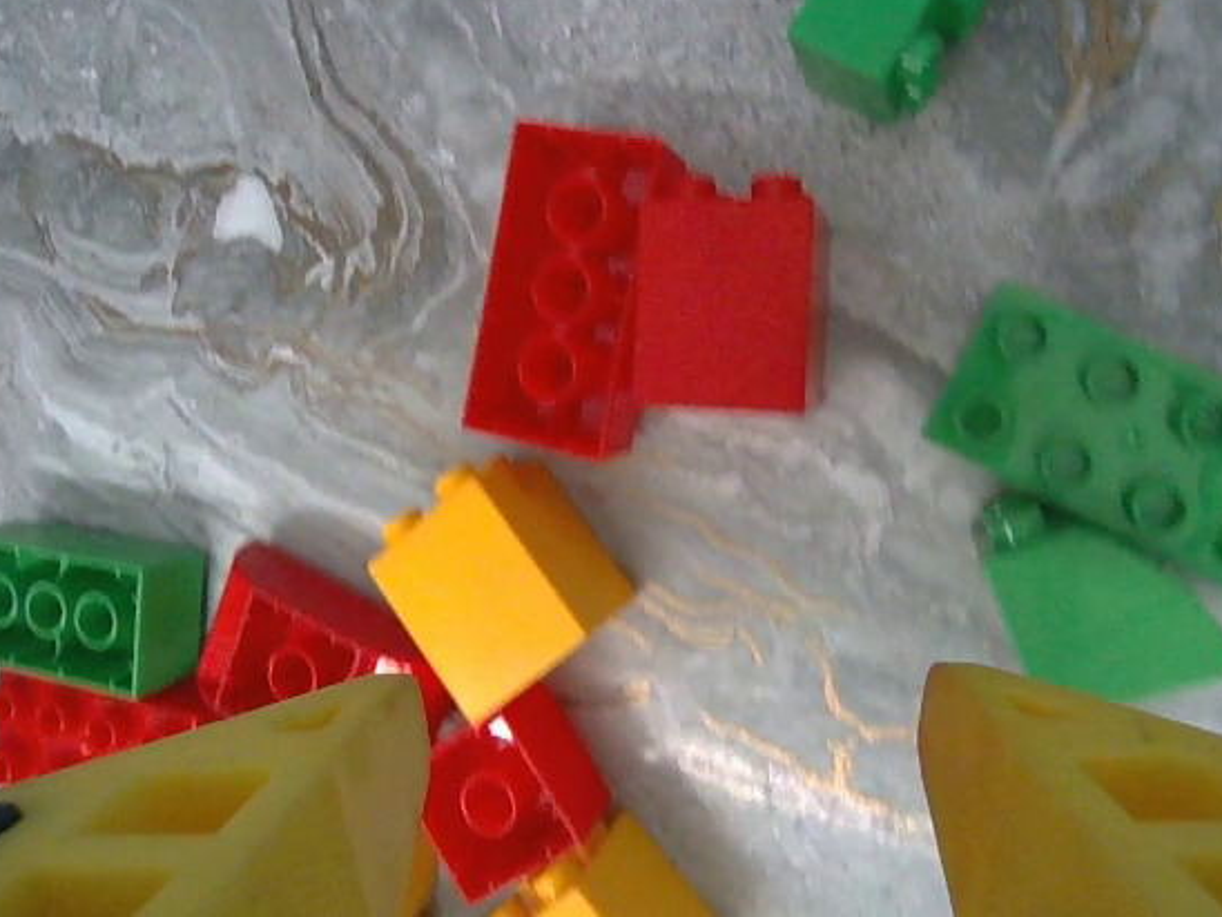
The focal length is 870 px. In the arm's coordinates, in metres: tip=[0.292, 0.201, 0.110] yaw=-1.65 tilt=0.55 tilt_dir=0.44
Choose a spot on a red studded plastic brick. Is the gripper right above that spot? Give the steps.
Red studded plastic brick: at (551, 382)
Going straight down, the gripper lands at: (803, 563)
Gap right in the image ≈ -0.046 m
Gap up in the image ≈ 0.038 m
Image right, in the arm's axes = (cos(yaw), sin(yaw)) = (cos(-1.65), sin(-1.65)) = (-0.079, -0.997)
Image up, in the arm's axes = (-sin(yaw), cos(yaw)) = (0.997, -0.079)
Move = gap right × image right + gap up × image up = -0.046 × (-0.079, -0.997) + 0.038 × (0.997, -0.079) = (0.042, 0.043) m
Goal = tip + move = (0.292, 0.201) + (0.042, 0.043) = (0.334, 0.244) m
Distance to move = √(0.042² + 0.043²) = 0.060 m
Lined up (within 0.02 m)? 0.060 ≥ 0.02, so no
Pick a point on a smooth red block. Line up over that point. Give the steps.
Smooth red block: at (734, 271)
Going straight down, the gripper lands at: (803, 563)
Gap right in the image ≈ -0.006 m
Gap up in the image ≈ 0.057 m
Image right, in the arm's axes = (cos(yaw), sin(yaw)) = (cos(-1.65), sin(-1.65)) = (-0.079, -0.997)
Image up, in the arm's axes = (-sin(yaw), cos(yaw)) = (0.997, -0.079)
Move = gap right × image right + gap up × image up = -0.006 × (-0.079, -0.997) + 0.057 × (0.997, -0.079) = (0.057, 0.001) m
Goal = tip + move = (0.292, 0.201) + (0.057, 0.001) = (0.349, 0.202) m
Distance to move = √(0.057² + 0.001²) = 0.057 m
Lined up already (within 0.02 m)? 0.057 ≥ 0.02, so no
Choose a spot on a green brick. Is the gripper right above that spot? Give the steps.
Green brick: at (99, 610)
Going straight down, the gripper lands at: (803, 563)
Gap right in the image ≈ -0.172 m
Gap up in the image ≈ -0.015 m
Image right, in the arm's axes = (cos(yaw), sin(yaw)) = (cos(-1.65), sin(-1.65)) = (-0.079, -0.997)
Image up, in the arm's axes = (-sin(yaw), cos(yaw)) = (0.997, -0.079)
Move = gap right × image right + gap up × image up = -0.172 × (-0.079, -0.997) + (-0.015) × (0.997, -0.079) = (-0.001, 0.173) m
Goal = tip + move = (0.292, 0.201) + (-0.001, 0.173) = (0.291, 0.374) m
Distance to move = √((-0.001)² + 0.173²) = 0.173 m
Lined up (within 0.02 m)? 0.173 ≥ 0.02, so no
